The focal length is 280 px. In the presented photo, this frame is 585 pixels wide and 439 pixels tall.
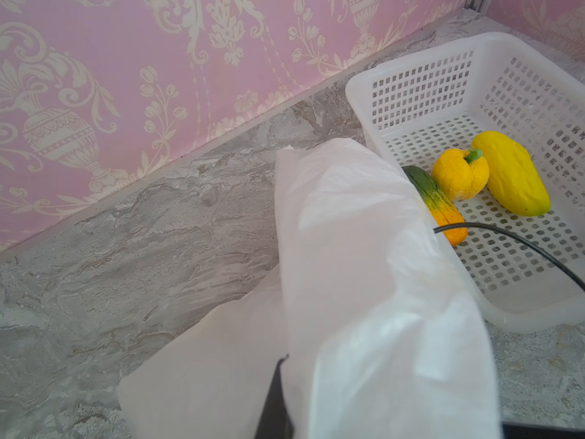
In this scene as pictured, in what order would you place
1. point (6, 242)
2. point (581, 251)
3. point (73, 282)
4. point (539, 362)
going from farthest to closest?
point (6, 242) > point (73, 282) > point (581, 251) > point (539, 362)

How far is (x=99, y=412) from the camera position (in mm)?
336

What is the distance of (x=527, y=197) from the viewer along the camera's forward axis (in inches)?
13.62

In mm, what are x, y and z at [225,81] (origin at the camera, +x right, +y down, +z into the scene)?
(-115, -223, 479)

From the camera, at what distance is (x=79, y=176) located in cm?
46.2

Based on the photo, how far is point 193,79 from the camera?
17.69 inches

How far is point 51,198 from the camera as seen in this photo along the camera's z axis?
46.6 cm

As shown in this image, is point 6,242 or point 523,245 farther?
point 6,242

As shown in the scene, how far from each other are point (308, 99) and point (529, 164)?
368mm

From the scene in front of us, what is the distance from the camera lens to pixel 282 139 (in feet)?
1.66

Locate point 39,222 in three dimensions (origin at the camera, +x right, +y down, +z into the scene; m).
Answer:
(-0.434, 0.004, 0.483)

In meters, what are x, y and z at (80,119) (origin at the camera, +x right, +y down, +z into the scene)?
(-0.308, -0.136, 0.406)

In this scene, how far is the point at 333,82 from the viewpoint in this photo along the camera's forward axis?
1.842ft

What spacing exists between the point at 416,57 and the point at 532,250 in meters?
0.29

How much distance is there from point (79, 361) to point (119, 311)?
6.7 cm

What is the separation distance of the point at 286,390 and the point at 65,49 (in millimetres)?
458

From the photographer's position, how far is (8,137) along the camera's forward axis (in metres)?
0.38

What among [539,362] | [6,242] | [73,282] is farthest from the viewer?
[6,242]

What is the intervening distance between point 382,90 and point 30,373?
1.980ft

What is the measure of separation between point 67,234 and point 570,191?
2.448 feet

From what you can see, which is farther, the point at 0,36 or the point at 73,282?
the point at 73,282

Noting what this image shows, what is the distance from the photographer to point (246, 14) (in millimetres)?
422

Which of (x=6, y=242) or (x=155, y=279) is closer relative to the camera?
(x=155, y=279)
